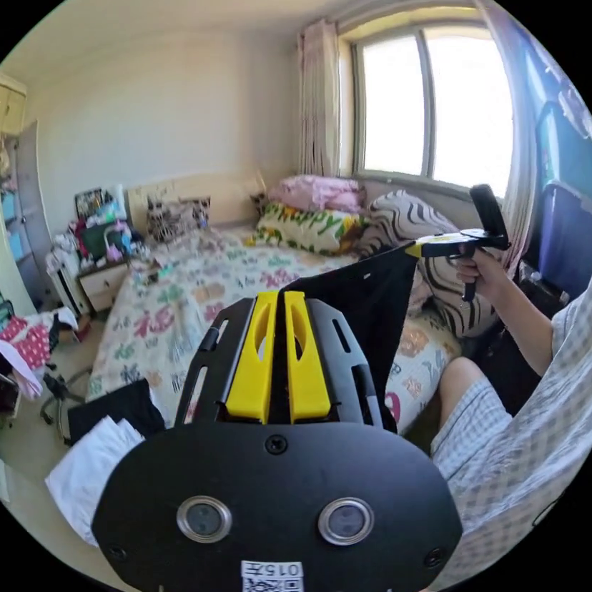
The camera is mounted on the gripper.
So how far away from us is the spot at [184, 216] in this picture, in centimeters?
192.9 centimeters.
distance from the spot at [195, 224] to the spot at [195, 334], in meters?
1.636 meters.
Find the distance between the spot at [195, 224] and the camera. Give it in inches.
79.6 inches.
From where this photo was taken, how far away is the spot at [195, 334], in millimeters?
903 millimeters.
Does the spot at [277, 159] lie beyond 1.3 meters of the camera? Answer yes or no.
Yes.
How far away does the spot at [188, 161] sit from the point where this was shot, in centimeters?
192.4 centimeters.
